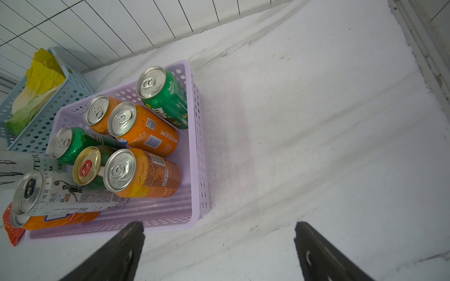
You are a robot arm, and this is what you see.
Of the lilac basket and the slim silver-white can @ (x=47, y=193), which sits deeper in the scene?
The lilac basket
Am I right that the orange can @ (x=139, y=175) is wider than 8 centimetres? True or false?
False
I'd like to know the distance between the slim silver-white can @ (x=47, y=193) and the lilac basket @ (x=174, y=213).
17.8 centimetres
